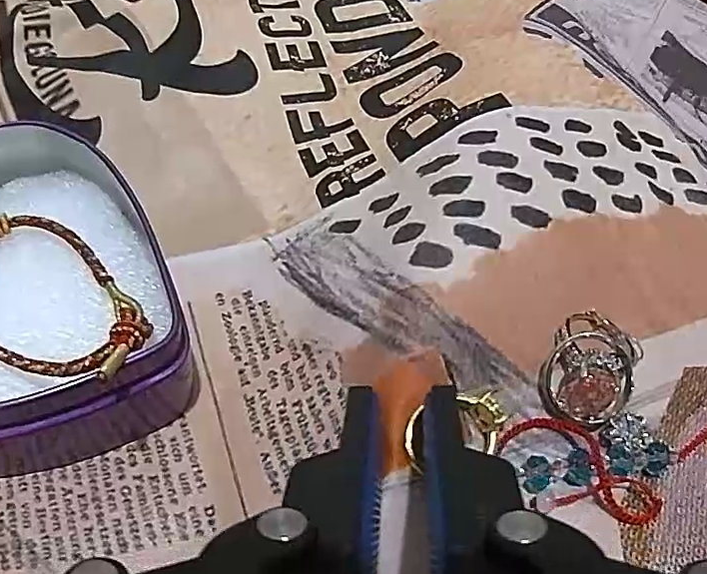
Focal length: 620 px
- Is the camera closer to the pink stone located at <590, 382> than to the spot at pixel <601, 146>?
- yes
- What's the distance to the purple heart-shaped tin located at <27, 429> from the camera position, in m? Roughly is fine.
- 0.12m
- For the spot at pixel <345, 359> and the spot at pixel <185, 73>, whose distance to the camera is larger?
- the spot at pixel <185, 73>
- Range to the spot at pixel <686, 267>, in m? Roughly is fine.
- 0.16m
